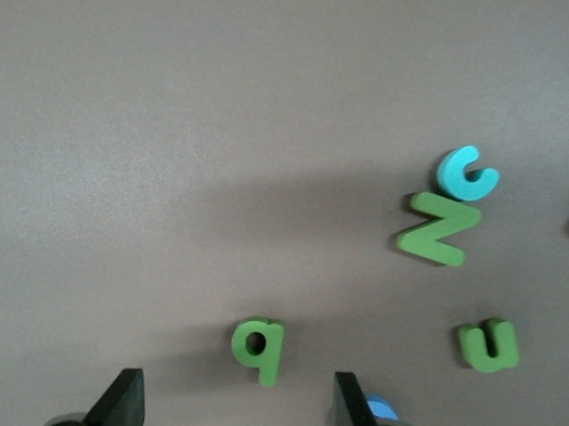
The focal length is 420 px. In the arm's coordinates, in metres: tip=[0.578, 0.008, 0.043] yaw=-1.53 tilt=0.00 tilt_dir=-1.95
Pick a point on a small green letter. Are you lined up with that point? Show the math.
Small green letter: at (262, 356)
Where the gripper would land: (243, 361)
Offset right in the image ≈ 0.010 m
Offset up in the image ≈ 0.003 m
Image right, in the arm's axes = (cos(yaw), sin(yaw)) = (cos(-1.53), sin(-1.53)) = (0.041, -0.999)
Image up, in the arm's axes = (-sin(yaw), cos(yaw)) = (0.999, 0.041)
Move = offset right × image right + offset up × image up = 0.010 × (0.041, -0.999) + 0.003 × (0.999, 0.041) = (0.003, -0.010) m
New position = tip + move = (0.578, 0.008) + (0.003, -0.010) = (0.581, -0.002) m
Distance to move = √(0.003² + (-0.010)²) = 0.010 m
Lined up (within 0.02 m)? 0.010 < 0.02, so yes
